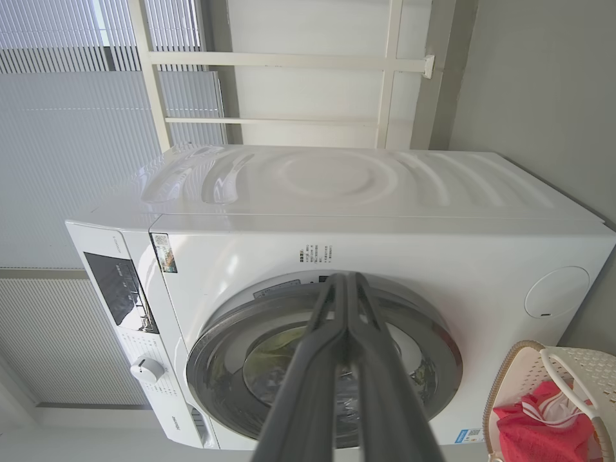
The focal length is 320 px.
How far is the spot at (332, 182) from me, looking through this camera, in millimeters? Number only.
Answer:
555
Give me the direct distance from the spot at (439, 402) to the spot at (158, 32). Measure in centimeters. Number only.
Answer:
122.8
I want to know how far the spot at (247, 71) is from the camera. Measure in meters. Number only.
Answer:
1.020
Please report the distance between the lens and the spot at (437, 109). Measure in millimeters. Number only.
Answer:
905
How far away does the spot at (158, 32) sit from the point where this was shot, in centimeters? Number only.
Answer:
99.3
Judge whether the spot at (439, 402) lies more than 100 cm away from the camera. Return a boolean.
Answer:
False
